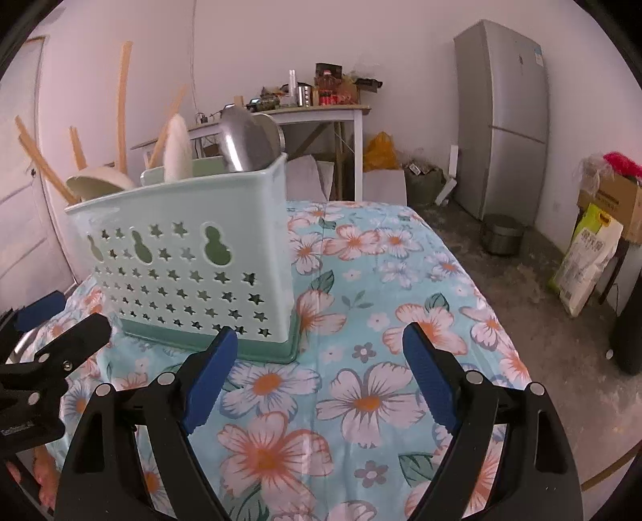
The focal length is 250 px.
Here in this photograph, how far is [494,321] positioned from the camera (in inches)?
7.63

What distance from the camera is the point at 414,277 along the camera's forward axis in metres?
0.247

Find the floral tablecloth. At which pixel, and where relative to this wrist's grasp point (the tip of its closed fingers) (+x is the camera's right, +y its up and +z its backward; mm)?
[381, 320], offset (54, -11, -74)

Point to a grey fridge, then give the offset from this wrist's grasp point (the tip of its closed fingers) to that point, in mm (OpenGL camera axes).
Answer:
(501, 116), offset (1271, 1068, -982)

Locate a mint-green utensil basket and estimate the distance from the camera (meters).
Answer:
[188,256], 0.135 meters

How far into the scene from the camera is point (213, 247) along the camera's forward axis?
0.428 feet

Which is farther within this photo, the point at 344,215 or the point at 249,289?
the point at 344,215

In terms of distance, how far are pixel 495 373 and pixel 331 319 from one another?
151mm

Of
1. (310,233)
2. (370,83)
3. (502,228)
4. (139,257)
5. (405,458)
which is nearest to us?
(405,458)

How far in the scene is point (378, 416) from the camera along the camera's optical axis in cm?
13.6

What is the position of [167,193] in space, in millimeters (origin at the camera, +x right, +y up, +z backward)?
(-80, 38, -110)

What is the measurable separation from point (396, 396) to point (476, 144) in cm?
201.2

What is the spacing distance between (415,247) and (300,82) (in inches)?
81.94

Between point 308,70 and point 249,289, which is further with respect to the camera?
point 308,70

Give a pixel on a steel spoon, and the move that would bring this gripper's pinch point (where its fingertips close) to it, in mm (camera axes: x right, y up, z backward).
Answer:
(244, 140), offset (-38, 100, 19)

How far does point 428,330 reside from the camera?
18.7 cm

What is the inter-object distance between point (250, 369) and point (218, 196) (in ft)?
0.432

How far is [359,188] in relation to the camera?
38.17 inches

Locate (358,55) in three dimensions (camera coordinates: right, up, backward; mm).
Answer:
(338, 1769, -1486)

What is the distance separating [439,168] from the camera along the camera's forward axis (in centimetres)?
181.1

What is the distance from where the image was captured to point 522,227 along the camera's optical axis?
3.658ft
